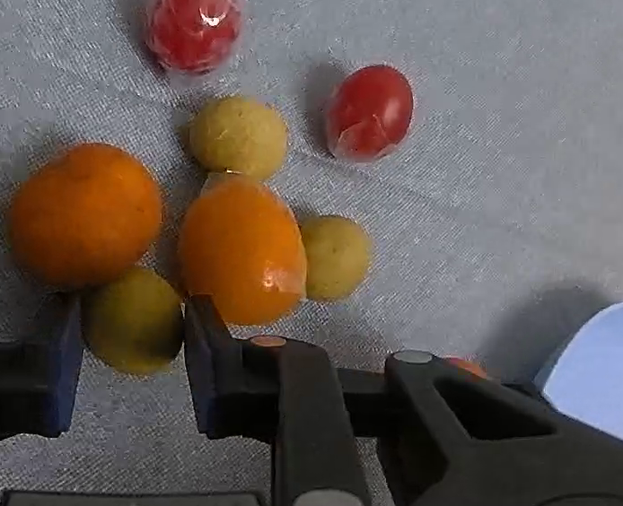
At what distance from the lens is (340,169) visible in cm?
23.3

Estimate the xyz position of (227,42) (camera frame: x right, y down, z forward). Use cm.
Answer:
(-2.4, -6.2, 19.1)

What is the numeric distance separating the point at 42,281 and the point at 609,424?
0.861 ft

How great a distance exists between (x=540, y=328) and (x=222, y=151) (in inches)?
6.59

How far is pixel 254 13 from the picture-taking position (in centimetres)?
22.4

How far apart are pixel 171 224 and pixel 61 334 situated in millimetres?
84

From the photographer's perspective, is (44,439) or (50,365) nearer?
(50,365)

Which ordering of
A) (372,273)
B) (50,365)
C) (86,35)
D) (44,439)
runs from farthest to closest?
1. (372,273)
2. (86,35)
3. (44,439)
4. (50,365)

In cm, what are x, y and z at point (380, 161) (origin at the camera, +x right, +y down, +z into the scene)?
(2.6, -3.3, 24.5)

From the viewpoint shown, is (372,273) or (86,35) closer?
(86,35)

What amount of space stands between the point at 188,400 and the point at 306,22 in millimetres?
140

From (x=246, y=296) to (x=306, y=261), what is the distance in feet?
0.074

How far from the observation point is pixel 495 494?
70mm

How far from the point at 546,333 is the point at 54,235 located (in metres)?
0.214

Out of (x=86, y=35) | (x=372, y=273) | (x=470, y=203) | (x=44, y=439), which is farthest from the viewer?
(x=470, y=203)

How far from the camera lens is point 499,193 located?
0.279m

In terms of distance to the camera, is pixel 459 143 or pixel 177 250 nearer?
pixel 177 250

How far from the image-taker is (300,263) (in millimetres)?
184

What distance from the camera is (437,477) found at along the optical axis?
78 mm

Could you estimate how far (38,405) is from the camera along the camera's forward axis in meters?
0.094

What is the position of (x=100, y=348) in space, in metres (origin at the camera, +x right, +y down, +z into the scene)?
(-0.051, 0.024, 0.158)

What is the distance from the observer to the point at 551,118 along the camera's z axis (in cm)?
31.2

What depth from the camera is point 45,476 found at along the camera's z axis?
162 millimetres
